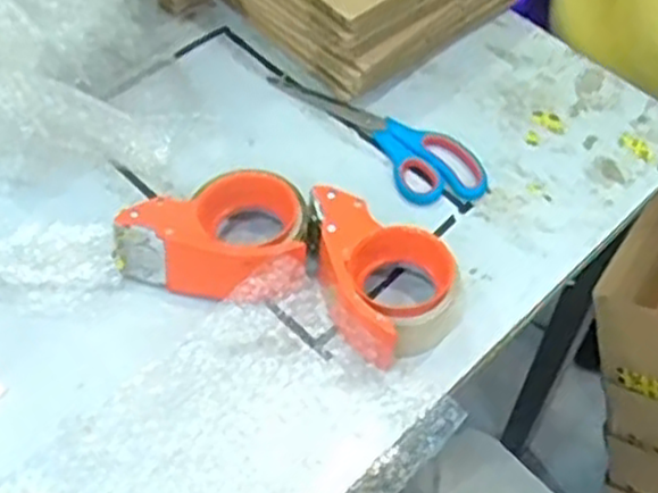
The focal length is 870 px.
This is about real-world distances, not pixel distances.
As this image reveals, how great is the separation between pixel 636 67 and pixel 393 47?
282mm

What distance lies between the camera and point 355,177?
772 millimetres

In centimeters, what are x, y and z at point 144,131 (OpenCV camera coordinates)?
(-16.1, -10.1, 76.8)

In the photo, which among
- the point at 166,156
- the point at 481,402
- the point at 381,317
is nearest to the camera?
the point at 381,317

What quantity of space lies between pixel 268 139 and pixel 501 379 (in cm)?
88.7

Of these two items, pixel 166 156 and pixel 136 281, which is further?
pixel 166 156

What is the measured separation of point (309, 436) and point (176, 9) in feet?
1.53

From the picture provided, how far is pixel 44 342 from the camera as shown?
66.9 cm

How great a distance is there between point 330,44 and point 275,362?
0.968 ft

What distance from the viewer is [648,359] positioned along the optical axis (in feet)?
2.52

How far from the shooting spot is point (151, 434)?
0.63 m

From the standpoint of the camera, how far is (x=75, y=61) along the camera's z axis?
2.559 ft

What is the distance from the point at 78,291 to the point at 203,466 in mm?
177

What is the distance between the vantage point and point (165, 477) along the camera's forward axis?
0.61 metres

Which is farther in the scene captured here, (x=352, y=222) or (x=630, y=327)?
(x=630, y=327)

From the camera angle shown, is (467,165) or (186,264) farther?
(467,165)

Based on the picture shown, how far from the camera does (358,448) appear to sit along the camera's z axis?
624 mm

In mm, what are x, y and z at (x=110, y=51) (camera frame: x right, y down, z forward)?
(-199, -178, 800)

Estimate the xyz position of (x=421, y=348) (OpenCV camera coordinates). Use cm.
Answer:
(7.1, 7.8, 66.3)

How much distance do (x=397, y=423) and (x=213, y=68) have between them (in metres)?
0.40

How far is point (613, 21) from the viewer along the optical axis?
878 mm

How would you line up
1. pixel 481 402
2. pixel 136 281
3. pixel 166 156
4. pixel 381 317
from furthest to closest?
pixel 481 402 → pixel 166 156 → pixel 136 281 → pixel 381 317

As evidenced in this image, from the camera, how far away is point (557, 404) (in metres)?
1.39
